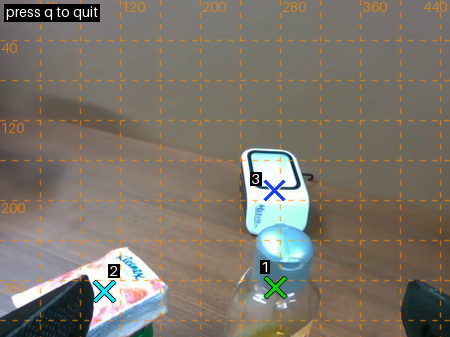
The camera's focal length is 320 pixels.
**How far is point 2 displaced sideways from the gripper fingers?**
left by 3 inches

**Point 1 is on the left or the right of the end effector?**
right

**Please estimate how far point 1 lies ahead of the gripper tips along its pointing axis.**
2 inches

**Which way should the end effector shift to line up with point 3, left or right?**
right

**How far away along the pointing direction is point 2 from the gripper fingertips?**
3 inches

